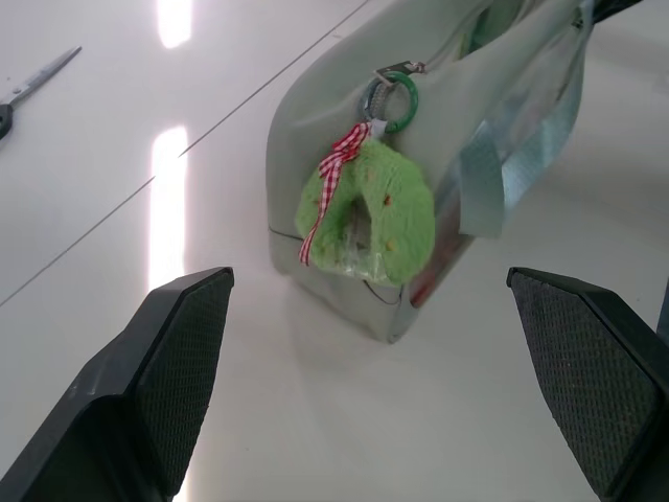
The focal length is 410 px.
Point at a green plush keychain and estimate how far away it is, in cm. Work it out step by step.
Location: (366, 172)
Opposite edges: (310, 178), (422, 178)
Span in the image = 422 - 310 = 112 px
True span ≈ 4.5 cm
Distance from the camera = focal length × true span / span in the image = 410 × 4.5 / 112 = 16.5 cm
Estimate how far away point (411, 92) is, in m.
0.162
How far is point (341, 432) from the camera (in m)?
0.234
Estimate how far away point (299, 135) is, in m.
0.180
